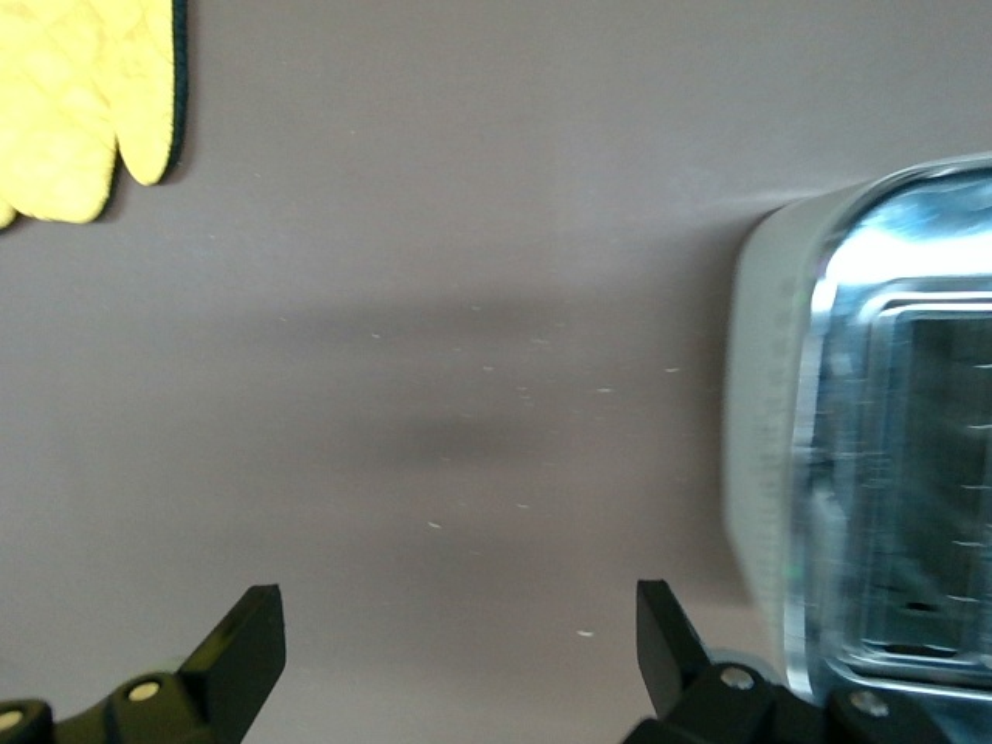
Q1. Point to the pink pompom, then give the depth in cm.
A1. Can't see any pink pompom

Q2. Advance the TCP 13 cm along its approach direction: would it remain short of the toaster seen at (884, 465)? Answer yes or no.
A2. No

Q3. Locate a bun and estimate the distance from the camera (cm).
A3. Bun not found

